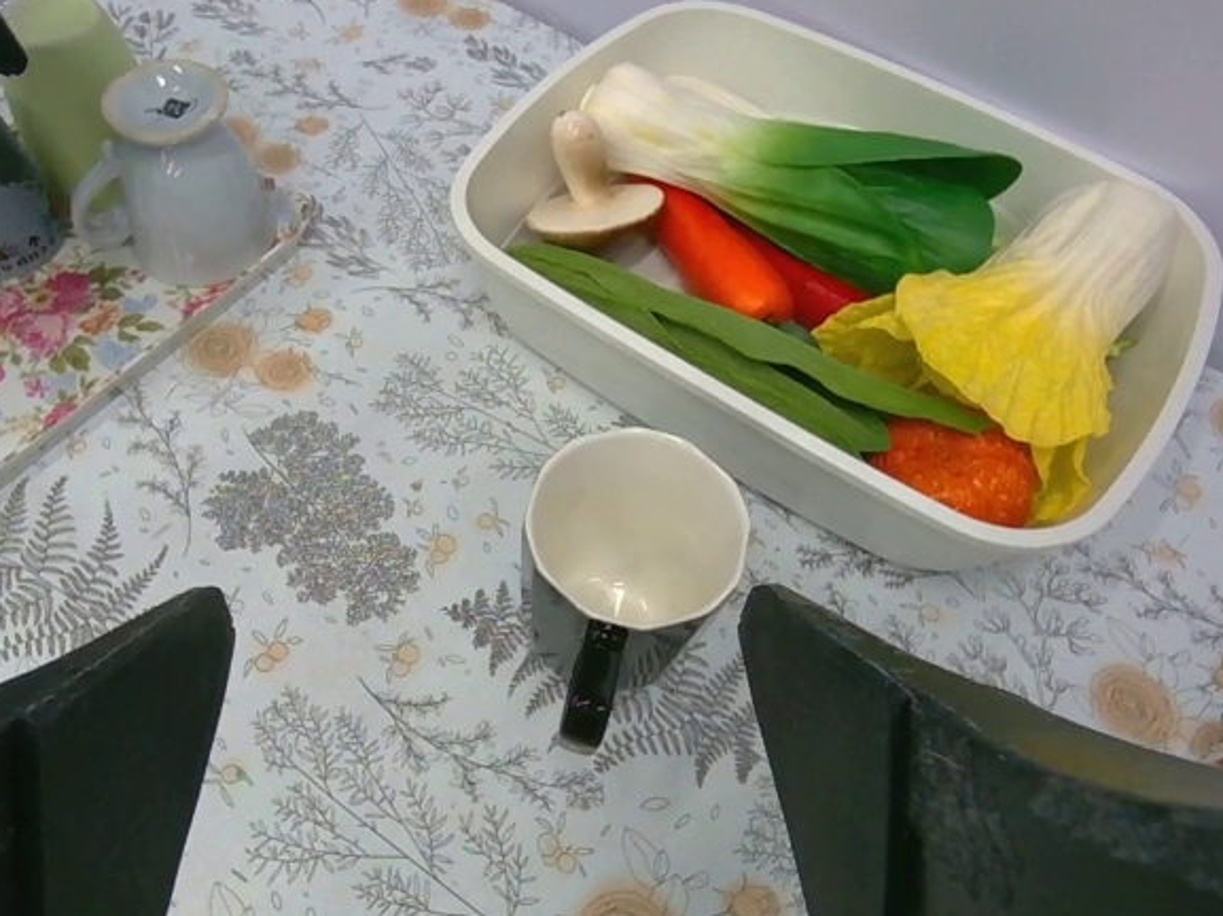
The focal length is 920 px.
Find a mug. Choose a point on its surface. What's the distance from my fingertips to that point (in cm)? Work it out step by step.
Where the fingertips would meet: pixel (484, 607), depth ≈ 14.9 cm
Mug: pixel (198, 213), depth ≈ 49.9 cm
Ahead = object depth - fingertip depth = 49.9 - 14.9 = 35.0 cm
Right of the fingertips ≈ -15.8 cm
Down from the fingertips ≈ -17.2 cm
Total distance = √(ahead² + right² + down²) = √(35.0² + (-15.8)² + (-17.2)²) = 42.1 cm
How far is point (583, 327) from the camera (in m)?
0.444
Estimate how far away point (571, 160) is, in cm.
51.2
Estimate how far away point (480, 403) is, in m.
0.504
